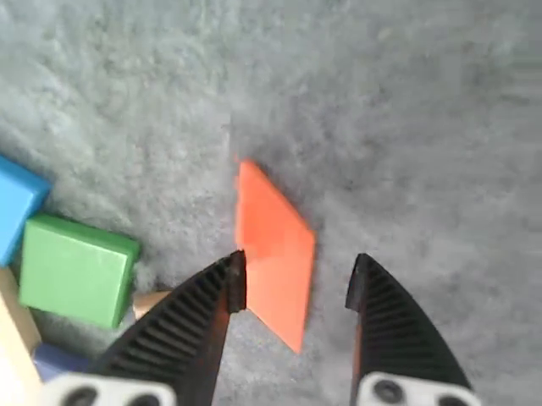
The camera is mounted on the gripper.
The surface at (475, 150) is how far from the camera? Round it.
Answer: The depth is 13 centimetres.
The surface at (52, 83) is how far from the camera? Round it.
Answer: The depth is 12 centimetres.
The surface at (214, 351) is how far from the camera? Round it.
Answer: The depth is 10 centimetres.
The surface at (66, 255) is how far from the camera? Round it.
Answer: The depth is 13 centimetres.
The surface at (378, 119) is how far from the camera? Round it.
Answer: The depth is 13 centimetres.
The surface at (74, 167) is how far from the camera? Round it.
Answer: The depth is 13 centimetres.
